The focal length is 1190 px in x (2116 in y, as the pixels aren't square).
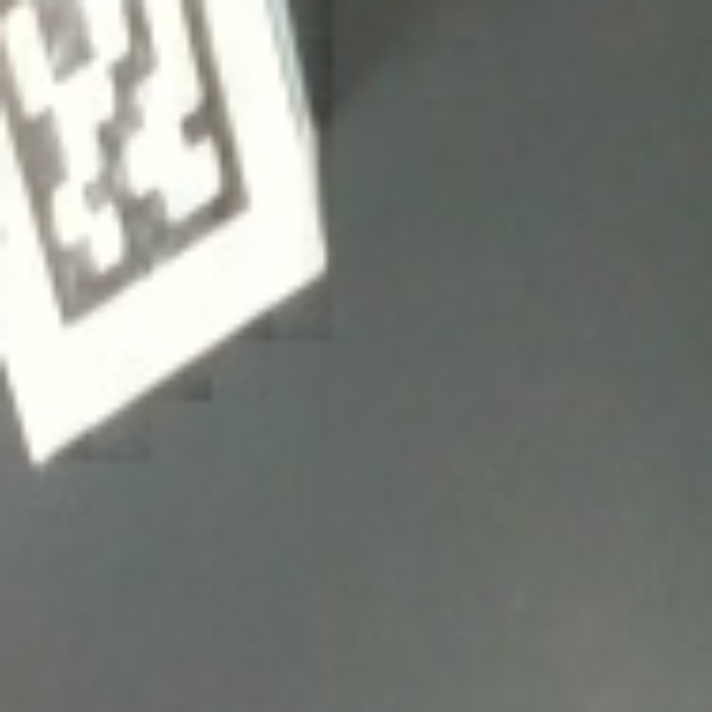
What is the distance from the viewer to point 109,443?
148 millimetres

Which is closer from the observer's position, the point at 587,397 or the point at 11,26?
the point at 11,26

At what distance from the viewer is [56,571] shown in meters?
0.151

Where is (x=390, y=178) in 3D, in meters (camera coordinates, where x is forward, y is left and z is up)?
(0.144, -0.004, 0.012)

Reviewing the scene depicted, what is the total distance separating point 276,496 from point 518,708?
0.119 ft

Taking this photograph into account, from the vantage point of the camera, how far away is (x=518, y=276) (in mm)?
147

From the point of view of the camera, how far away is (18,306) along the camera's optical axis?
112mm

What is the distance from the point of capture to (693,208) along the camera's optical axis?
147 mm

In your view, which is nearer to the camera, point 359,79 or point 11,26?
point 11,26

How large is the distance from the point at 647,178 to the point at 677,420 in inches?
0.72

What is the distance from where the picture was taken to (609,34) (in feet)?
0.468

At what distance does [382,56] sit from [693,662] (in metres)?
0.061

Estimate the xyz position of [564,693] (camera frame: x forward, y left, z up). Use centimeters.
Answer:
(15.8, -2.7, -2.5)

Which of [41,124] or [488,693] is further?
[488,693]

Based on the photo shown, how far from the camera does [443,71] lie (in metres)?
0.142

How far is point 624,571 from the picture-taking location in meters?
0.156

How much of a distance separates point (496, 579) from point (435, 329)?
0.069ft

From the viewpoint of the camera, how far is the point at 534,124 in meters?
0.144

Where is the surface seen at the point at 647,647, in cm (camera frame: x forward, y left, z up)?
(15.8, -3.8, -2.1)
